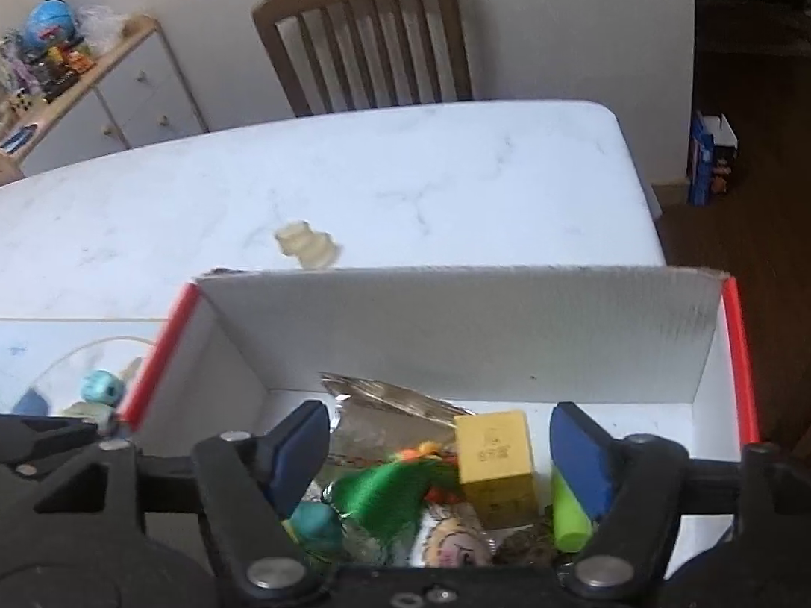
Width-wise, the small yellow box at (493, 442) comes in at 1.2 inches.
From the viewpoint of this photo, the small yellow box at (493, 442) is 9.0 inches away.
The 3D distance between the small yellow box at (493, 442) and the red-and-white cardboard box at (642, 345) comes to 3.7 inches.
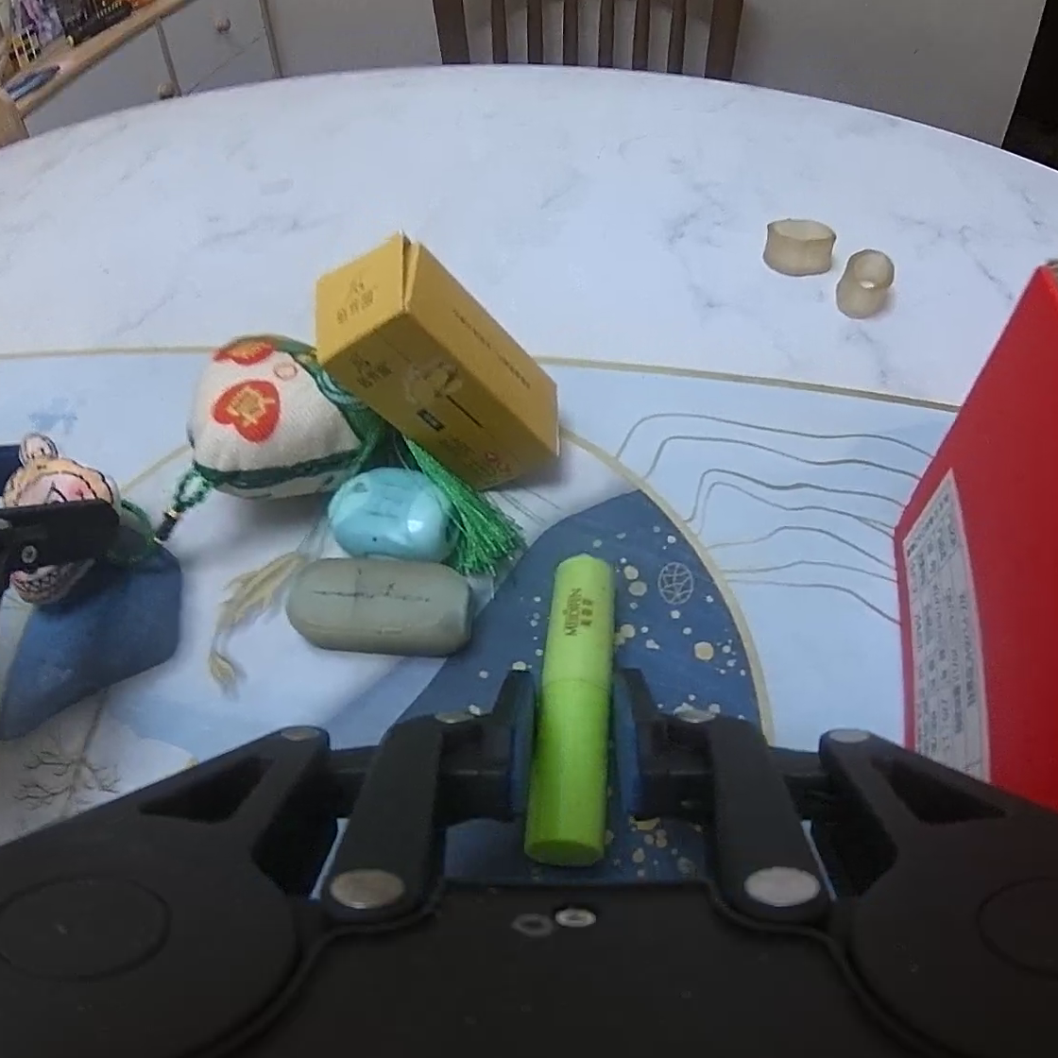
Width-wise, the box at (401, 331) comes in at 1.6 inches.
From the viewpoint of this photo, the lime-green tube at (569, 775) is 5.1 inches away.
The 3D distance between the box at (401, 331) and the lime-green tube at (569, 775) comes to 4.3 inches.
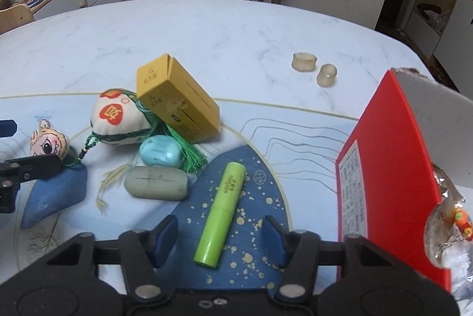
Width-wise, the lime-green tube at (219, 217) comes in at 0.7 inches.
From the viewpoint of this photo, the grey-green soap bar at (161, 183) is 7.2 inches away.
The 3D distance between the lime-green tube at (219, 217) and the yellow box at (166, 89) comes to 3.9 inches.
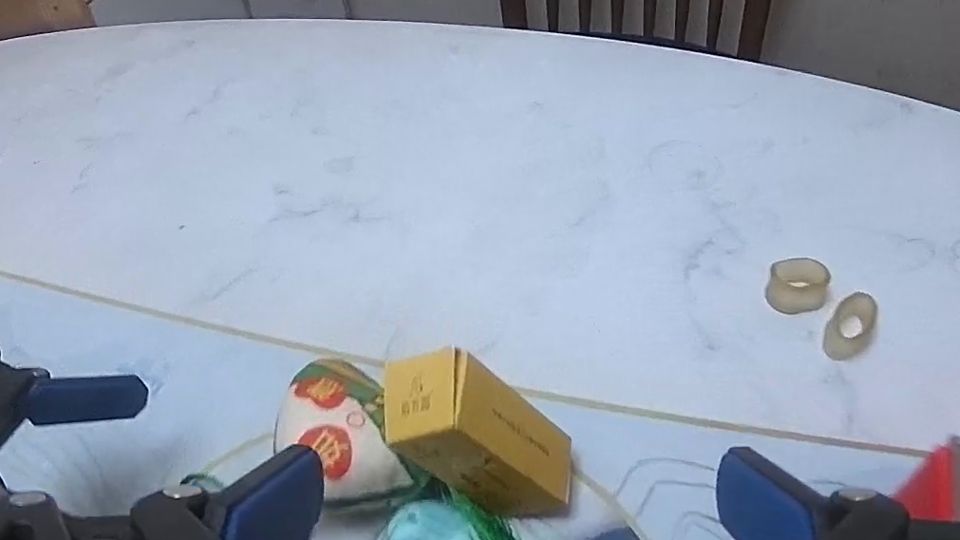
From the viewpoint of this photo, the yellow box at (452, 416) is 8.8 inches away.
